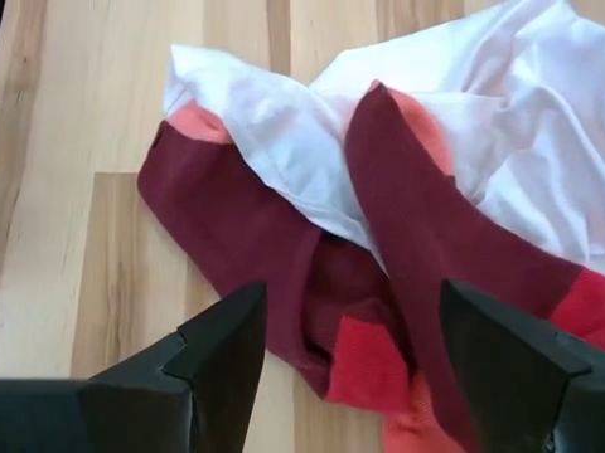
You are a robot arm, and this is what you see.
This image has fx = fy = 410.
<question>In this picture, the white garment @ (536, 139) is left of the gripper or right?</question>
<answer>right</answer>
<question>How far above or below the gripper's pointing line is the white garment @ (536, 139) in the wrist camera image (m)?</question>
<answer>0.034 up</answer>
<question>If the end effector travels 0.08 m straight along where it's pointed, does it stop short of the white garment @ (536, 139)?</question>
<answer>No.</answer>
